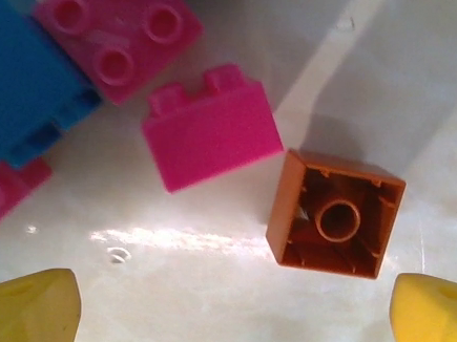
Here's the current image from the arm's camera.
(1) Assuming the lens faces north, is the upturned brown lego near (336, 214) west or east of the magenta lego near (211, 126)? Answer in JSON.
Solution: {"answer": "east"}
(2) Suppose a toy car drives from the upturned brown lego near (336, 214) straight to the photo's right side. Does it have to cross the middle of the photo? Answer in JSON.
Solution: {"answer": "no"}
